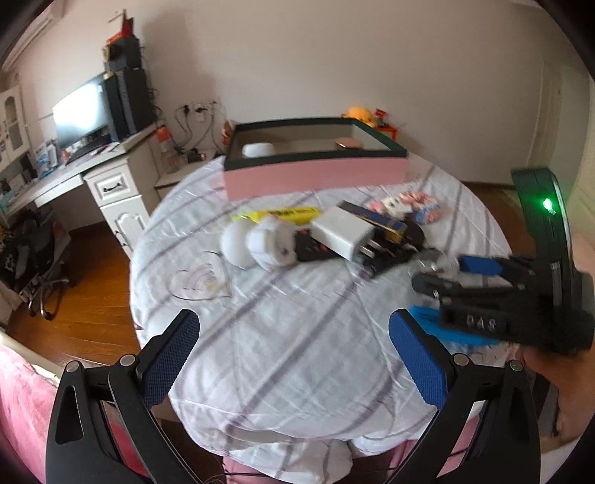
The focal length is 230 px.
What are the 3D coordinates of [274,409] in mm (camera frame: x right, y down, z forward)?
(-12, 111, 126)

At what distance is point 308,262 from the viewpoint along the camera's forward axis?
219mm

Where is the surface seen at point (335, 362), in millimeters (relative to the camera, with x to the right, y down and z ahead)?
(31, 83, 145)

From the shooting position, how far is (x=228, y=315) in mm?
178

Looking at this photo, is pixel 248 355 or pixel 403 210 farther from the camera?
pixel 403 210

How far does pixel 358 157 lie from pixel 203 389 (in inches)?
12.72

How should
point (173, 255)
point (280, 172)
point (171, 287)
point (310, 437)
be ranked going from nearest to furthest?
point (310, 437) < point (171, 287) < point (173, 255) < point (280, 172)

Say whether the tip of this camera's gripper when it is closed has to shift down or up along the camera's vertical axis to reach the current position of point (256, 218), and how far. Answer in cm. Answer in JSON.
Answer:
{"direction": "up", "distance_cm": 6.4}

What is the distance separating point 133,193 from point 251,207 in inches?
35.47

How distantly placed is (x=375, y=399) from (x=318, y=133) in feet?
1.67

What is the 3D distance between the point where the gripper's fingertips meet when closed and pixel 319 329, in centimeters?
5.1

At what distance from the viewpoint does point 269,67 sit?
1.02m

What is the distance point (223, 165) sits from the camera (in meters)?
0.28

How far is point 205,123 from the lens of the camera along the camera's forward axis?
3.840 ft

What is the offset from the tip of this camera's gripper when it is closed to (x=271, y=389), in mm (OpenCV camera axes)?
(-14, 64, 4)

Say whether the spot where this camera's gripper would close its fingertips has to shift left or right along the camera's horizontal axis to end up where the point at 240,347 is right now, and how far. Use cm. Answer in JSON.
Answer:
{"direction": "left", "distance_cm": 3.9}

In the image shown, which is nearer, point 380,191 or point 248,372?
point 248,372

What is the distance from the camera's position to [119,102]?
2.322 ft

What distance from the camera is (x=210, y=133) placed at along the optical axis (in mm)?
1219

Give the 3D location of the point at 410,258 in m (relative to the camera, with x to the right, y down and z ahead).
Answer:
(0.118, 0.014, 0.206)

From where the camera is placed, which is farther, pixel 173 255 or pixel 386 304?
pixel 173 255

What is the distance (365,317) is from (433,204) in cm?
18.5

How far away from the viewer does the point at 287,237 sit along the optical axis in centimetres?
20.9

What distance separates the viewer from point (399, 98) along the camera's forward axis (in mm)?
1208

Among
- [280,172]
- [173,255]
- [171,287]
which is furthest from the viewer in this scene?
[280,172]

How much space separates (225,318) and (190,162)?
4.000 ft

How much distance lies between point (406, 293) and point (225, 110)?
1.37 meters
